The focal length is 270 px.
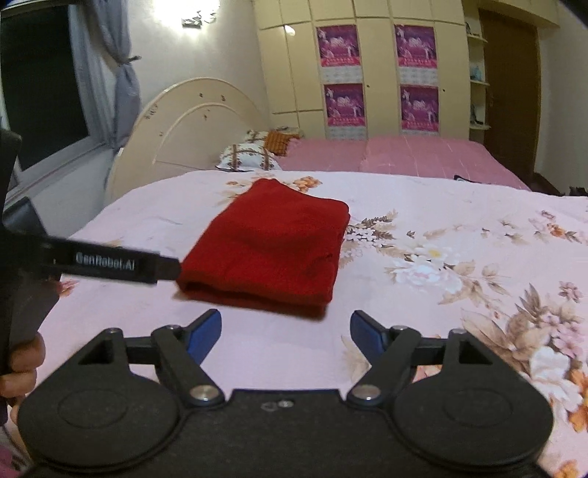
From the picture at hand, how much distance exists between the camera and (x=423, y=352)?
0.08 meters

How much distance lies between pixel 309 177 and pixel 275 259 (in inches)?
15.10

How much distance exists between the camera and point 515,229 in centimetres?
38.5

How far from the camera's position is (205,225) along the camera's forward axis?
52.5 centimetres

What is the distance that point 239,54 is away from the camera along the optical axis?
191.9cm

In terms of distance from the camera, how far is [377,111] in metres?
2.30

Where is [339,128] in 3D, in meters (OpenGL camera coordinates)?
(0.517, 1.222, -2.521)

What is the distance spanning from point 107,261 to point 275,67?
2.85 m

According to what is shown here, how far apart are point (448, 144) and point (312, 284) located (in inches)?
74.65

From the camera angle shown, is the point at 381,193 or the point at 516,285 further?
the point at 381,193

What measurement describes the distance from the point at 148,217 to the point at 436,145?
181.9 cm

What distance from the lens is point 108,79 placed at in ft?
3.02

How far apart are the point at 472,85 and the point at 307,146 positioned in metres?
2.07

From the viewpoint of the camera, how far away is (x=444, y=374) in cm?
5.9

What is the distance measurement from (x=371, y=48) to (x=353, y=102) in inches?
23.58

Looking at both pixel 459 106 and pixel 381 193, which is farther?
pixel 459 106

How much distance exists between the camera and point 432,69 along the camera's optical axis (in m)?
1.88

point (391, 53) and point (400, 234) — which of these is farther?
point (391, 53)

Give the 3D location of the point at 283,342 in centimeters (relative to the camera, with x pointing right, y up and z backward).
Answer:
(-0.5, -9.7, -28.0)

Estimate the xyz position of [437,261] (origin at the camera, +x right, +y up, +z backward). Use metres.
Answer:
(0.215, -0.015, -0.352)

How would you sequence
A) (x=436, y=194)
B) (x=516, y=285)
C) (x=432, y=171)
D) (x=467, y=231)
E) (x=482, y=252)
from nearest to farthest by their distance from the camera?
1. (x=516, y=285)
2. (x=482, y=252)
3. (x=467, y=231)
4. (x=436, y=194)
5. (x=432, y=171)

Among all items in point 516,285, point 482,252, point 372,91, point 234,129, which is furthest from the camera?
point 372,91

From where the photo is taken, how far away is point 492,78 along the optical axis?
6.316 feet
